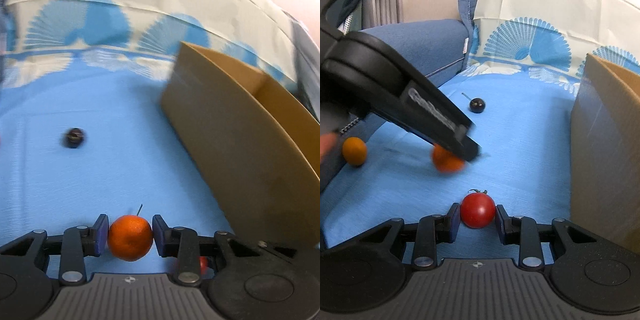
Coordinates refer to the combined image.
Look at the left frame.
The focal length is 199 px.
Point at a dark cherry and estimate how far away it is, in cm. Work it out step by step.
Location: (75, 137)
Endpoints: (73, 127), (73, 148)
Span in the image = 148 − 127 = 21 px
Physical span ≈ 2.6 cm
Distance = focal length × physical span / span in the image = 199 × 2.6 / 21 = 24.6 cm
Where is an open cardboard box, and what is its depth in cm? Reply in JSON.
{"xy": [256, 158], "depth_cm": 18.6}
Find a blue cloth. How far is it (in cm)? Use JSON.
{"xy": [89, 185], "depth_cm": 22.4}
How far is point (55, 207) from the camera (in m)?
0.20
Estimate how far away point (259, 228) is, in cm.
18.8
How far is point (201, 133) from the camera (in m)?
0.27
